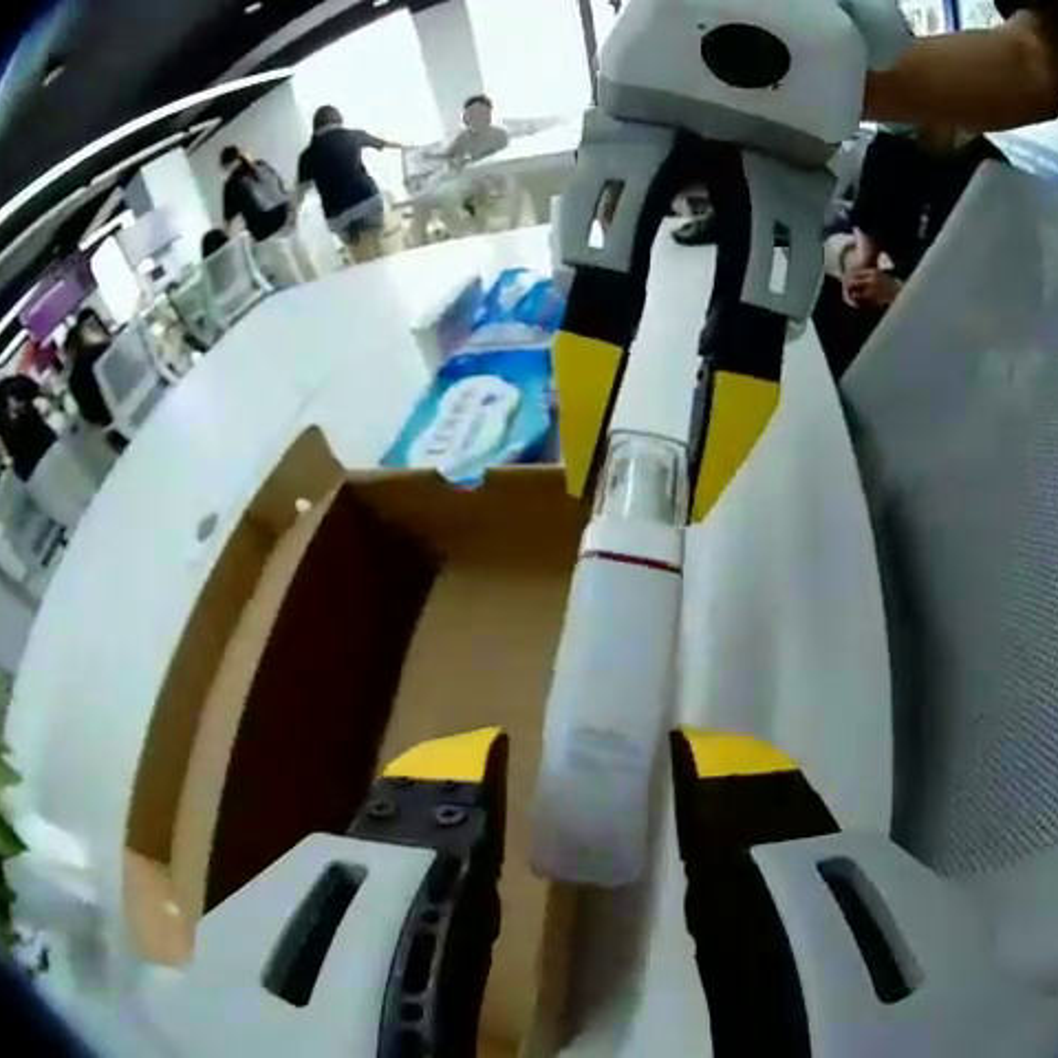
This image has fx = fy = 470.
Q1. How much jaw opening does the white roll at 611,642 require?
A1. 0.028 meters

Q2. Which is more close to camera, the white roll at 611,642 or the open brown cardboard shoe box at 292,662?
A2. The white roll

